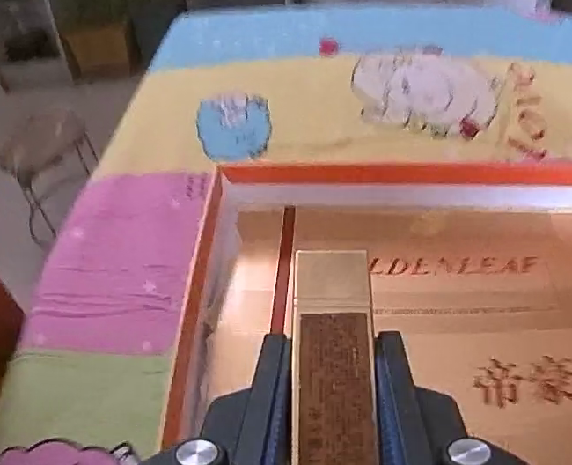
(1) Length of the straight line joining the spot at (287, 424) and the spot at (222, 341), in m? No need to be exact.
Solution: 0.15
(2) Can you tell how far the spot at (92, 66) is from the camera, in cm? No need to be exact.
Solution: 182
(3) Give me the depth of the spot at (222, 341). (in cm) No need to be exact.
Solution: 25
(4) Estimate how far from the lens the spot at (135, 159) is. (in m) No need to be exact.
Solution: 0.35
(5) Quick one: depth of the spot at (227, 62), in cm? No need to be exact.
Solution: 43
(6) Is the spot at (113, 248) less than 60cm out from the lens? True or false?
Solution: true
